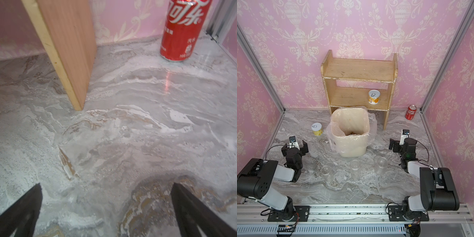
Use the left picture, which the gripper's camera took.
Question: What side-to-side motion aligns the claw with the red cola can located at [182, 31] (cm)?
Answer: right by 13.7 cm

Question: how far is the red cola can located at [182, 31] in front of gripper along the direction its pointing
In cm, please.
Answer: 21.7 cm

